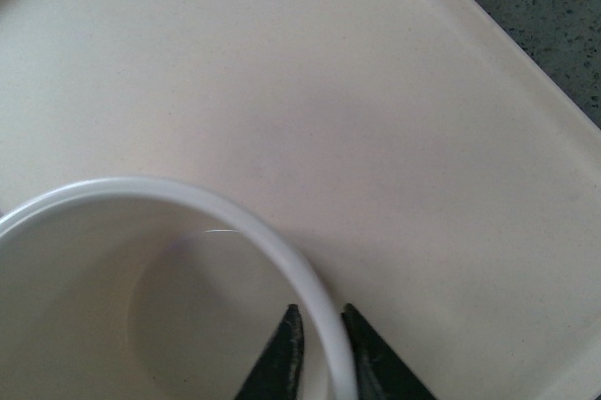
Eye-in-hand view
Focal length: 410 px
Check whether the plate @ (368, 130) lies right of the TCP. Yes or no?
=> yes
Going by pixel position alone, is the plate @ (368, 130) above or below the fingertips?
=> above
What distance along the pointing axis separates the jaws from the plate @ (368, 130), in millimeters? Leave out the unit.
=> 95
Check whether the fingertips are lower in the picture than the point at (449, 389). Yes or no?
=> no
